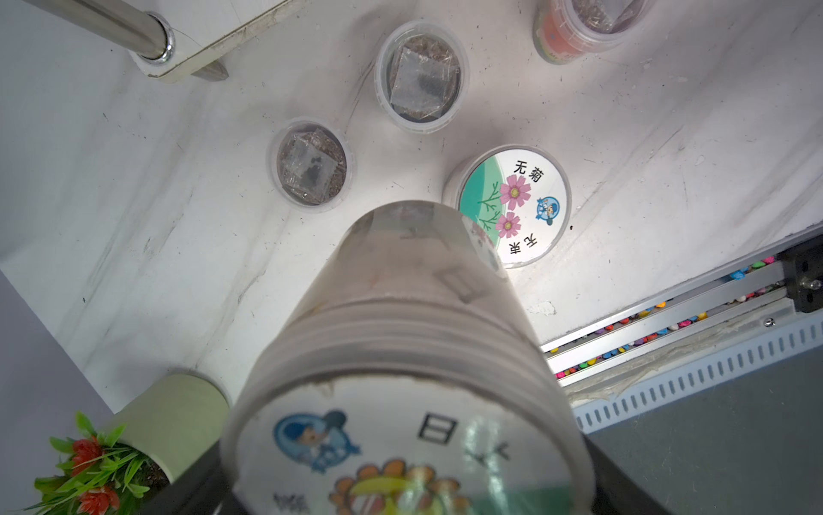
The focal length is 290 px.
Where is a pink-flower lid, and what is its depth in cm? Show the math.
Location: (515, 195)
Endpoints: (483, 155), (555, 244)
Size in the image = √((555 − 483)² + (244 − 155)²) = 114 px
True size ≈ 8.0 cm
Depth = focal length × true size / size in the image = 290 × 8.0 / 114 = 20.4 cm
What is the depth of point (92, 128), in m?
0.281
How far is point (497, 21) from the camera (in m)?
0.257
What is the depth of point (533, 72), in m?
0.265
